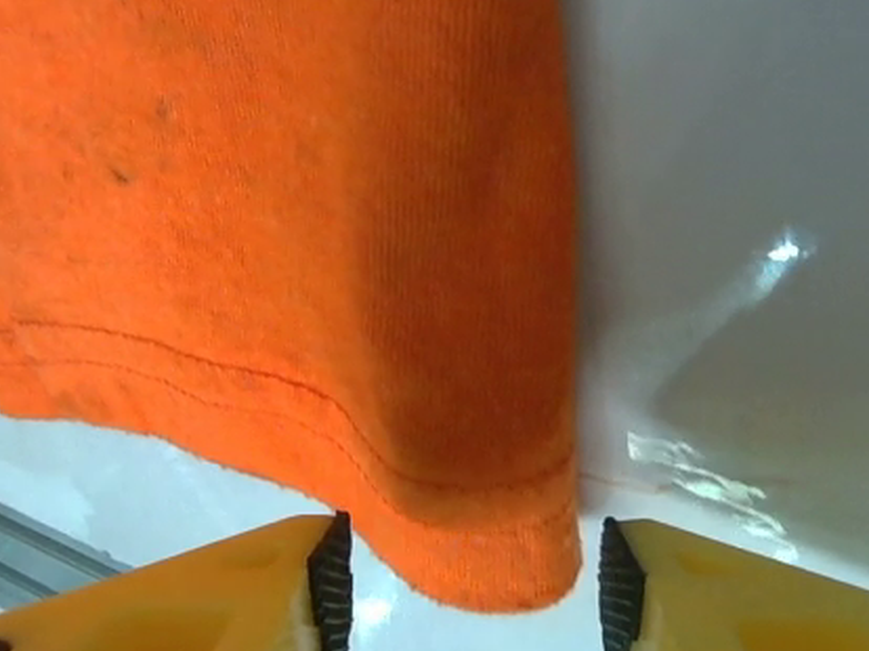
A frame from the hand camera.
1. Determine the axial distance between the fingertips and the orange t-shirt at (183, 110). (Unit: millimetres) Leave out the unit.
30
2. How big is the sideways gap from the hand to the orange t-shirt at (183, 110), and which way, in millimetres? Leave out the unit. Use signs: + is right.
-36
